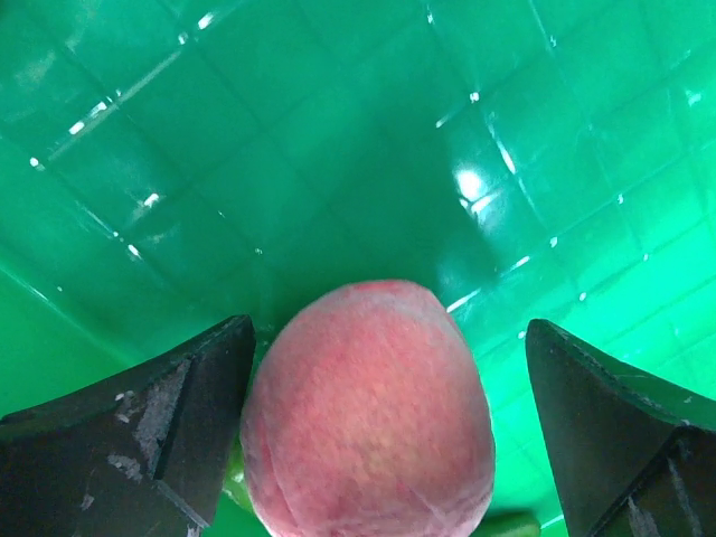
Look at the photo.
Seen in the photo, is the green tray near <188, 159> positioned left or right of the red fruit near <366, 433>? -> left
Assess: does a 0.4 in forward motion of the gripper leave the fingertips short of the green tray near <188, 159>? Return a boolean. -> true
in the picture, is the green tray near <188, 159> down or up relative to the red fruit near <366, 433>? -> up
